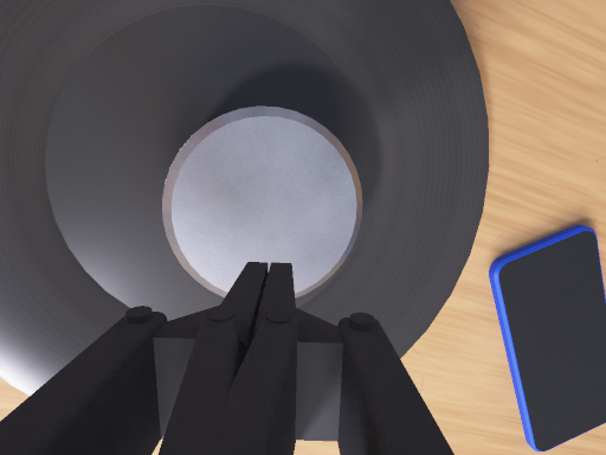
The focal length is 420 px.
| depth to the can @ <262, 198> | 173 mm. |
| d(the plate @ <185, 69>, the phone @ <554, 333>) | 256 mm. |
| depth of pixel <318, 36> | 196 mm. |
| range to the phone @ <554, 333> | 257 mm. |
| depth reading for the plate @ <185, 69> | 189 mm. |
